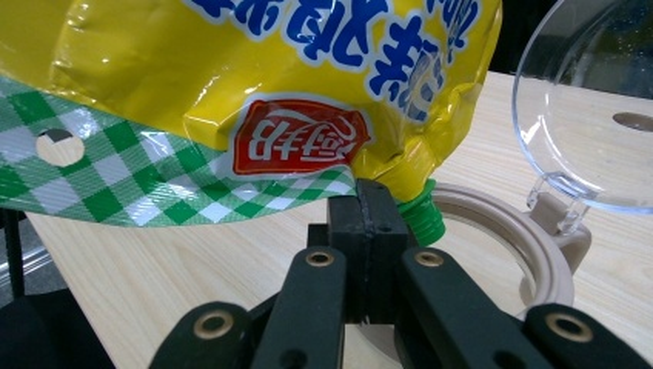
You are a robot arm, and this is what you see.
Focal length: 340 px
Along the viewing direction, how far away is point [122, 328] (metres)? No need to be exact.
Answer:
Its depth is about 0.20 metres.
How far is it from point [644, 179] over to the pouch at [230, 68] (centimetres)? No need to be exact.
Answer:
I get 14 centimetres.
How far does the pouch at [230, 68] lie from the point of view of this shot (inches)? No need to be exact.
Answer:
Somewhere near 4 inches.
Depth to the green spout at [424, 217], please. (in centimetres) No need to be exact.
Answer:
12 centimetres from the camera.
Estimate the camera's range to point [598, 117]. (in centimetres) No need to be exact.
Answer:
Point [598, 117] sits about 12 centimetres away.
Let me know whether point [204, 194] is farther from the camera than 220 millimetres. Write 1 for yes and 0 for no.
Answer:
0
